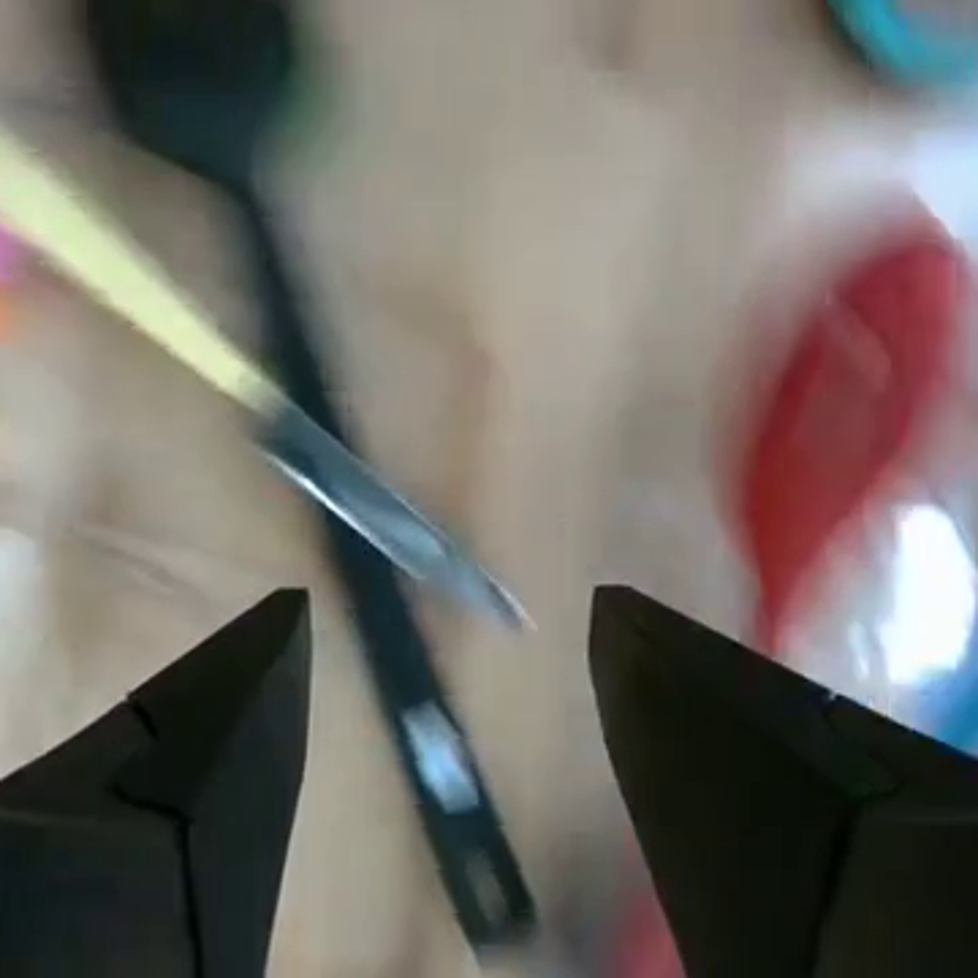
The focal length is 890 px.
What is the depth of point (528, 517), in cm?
29.3
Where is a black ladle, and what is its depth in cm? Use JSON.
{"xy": [194, 55], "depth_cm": 25.4}
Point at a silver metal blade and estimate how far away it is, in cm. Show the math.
Pixel: (327, 471)
Edge pixels: (266, 421), (519, 626)
Span in pixels = sqrt((519 - 266)^2 + (626 - 421)^2) = 326 px
Actual span ≈ 10.6 cm
Depth = focal length * actual span / span in pixels = 890 * 10.6 / 326 = 28.9 cm
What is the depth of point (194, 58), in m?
0.254
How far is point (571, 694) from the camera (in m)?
0.298
